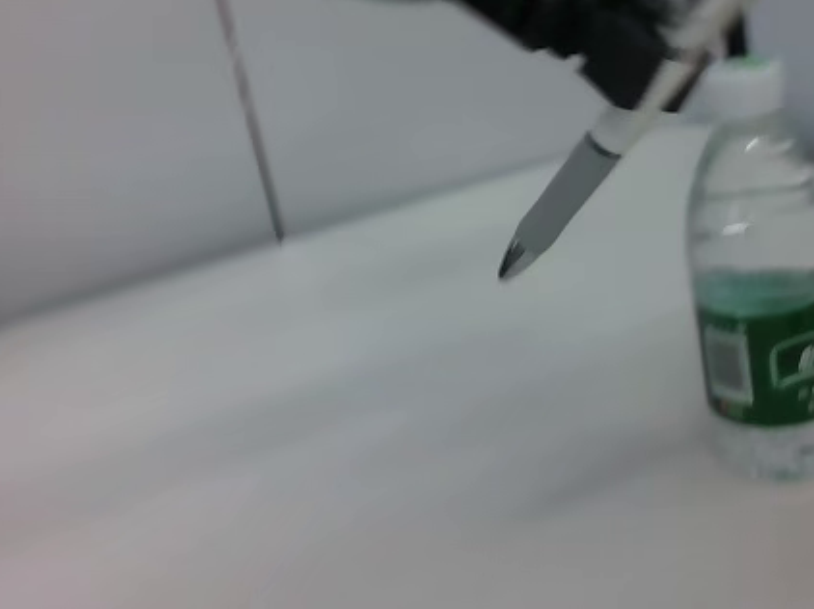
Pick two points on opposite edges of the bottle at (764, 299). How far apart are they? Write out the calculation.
Physical size ~ 18.2 cm
Edge pixels: (738, 59), (785, 481)
Size in the image = sqrt((785 - 738)**2 + (481 - 59)**2) = 425 px
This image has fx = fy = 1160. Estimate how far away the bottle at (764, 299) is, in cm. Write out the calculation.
Distance = focal length * physical size / size in the image = 1160 * 18.2 / 425 = 49.7 cm
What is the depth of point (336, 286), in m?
0.801
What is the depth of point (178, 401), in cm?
68.0
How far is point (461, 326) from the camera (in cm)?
70.4
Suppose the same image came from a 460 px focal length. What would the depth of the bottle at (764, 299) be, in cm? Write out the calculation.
Distance = focal length * physical size / size in the image = 460 * 18.2 / 425 = 19.7 cm
